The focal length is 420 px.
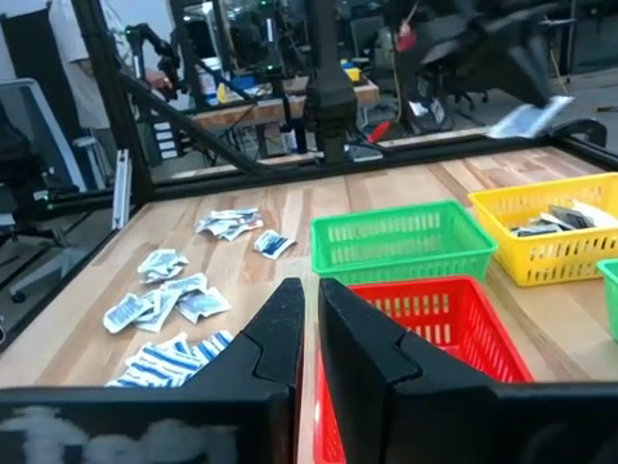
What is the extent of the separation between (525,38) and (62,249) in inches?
116.31

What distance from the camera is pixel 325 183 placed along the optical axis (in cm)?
72.3

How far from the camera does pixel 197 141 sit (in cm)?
73.7

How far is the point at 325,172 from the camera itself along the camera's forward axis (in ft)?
2.459

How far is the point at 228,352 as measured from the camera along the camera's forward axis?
6.8 cm

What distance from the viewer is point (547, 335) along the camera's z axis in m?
0.323

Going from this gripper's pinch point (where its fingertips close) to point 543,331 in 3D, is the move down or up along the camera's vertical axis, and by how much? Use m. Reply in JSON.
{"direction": "down", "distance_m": 0.057}

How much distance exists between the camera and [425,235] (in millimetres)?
451

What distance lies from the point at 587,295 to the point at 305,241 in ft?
0.960

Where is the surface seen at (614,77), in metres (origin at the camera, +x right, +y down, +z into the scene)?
(3.324, -1.678, 4.778)

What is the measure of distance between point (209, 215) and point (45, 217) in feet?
1.279

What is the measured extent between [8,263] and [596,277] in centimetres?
320.2

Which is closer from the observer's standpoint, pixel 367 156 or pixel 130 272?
pixel 130 272

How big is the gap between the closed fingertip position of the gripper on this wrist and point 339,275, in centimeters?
23.9

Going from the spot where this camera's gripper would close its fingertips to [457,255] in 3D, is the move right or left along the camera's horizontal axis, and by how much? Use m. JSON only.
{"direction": "right", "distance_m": 0.116}

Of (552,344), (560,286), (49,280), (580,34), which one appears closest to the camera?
(552,344)

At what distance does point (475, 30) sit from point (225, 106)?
5.173ft

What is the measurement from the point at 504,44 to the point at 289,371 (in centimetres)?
38.1

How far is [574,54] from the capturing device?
4993 mm

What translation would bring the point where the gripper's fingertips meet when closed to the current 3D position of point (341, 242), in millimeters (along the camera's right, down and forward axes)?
(32, -7, 340)

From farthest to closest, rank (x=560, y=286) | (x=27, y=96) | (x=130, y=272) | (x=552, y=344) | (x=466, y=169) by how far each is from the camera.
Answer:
(x=27, y=96) > (x=466, y=169) > (x=130, y=272) > (x=560, y=286) > (x=552, y=344)

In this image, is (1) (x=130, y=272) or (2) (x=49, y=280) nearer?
(1) (x=130, y=272)

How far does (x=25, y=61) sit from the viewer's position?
2.803m

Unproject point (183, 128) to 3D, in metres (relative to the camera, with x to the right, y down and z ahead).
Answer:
(-0.223, -0.184, 0.725)

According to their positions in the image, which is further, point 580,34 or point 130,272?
point 580,34

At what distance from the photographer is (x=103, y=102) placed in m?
0.682

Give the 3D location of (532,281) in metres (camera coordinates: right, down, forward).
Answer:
(0.194, 0.043, 0.377)
